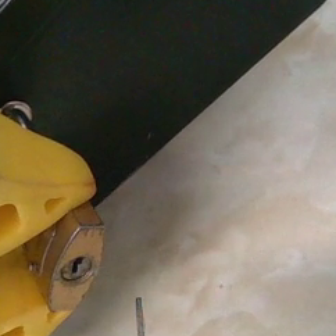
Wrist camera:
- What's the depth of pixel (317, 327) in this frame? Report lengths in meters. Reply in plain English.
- Its depth is about 0.145 metres.
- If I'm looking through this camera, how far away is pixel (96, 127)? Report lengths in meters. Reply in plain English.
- Estimated at 0.202 metres.
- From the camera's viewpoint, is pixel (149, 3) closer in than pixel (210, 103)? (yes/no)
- Yes
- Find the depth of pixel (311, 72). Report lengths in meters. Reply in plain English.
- Looks like 0.191 metres.
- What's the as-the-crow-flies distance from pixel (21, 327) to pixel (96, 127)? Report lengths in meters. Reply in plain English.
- Straight line: 0.082 metres.
